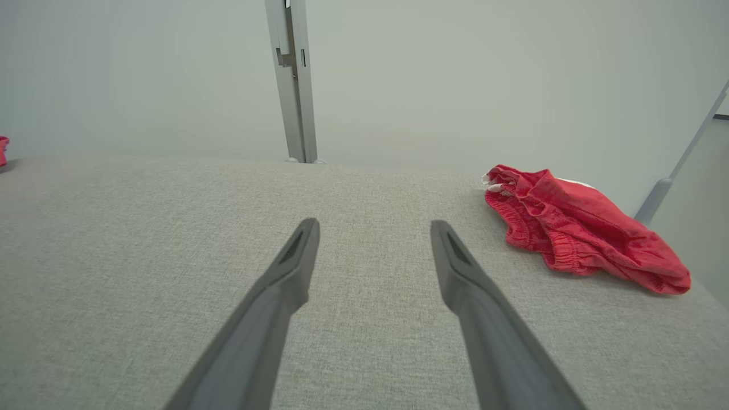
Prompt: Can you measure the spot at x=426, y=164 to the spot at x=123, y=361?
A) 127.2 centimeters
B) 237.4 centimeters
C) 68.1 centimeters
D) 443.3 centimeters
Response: C)

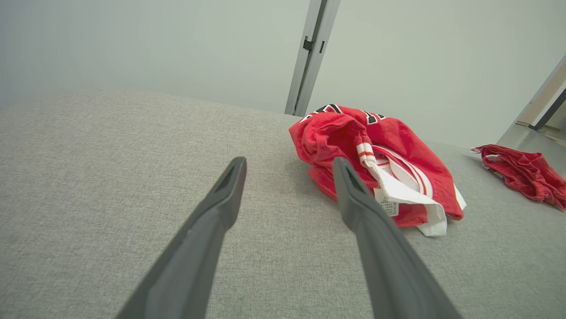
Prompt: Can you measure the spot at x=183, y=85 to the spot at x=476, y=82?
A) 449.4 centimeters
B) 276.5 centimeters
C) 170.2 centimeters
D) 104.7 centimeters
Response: D)

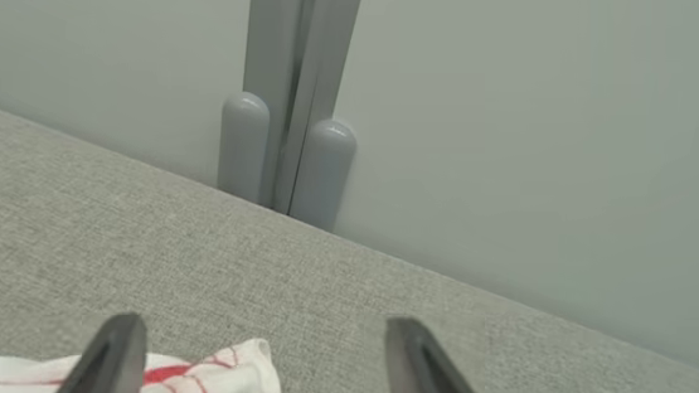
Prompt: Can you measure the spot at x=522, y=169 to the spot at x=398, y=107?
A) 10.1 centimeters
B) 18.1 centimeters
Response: A)

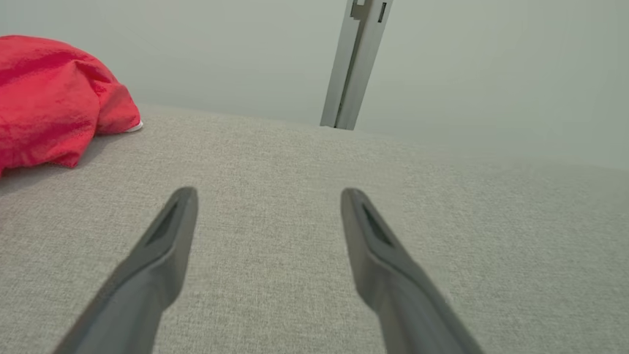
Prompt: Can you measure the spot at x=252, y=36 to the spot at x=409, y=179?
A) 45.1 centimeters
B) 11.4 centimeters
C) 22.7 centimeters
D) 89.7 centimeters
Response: A)

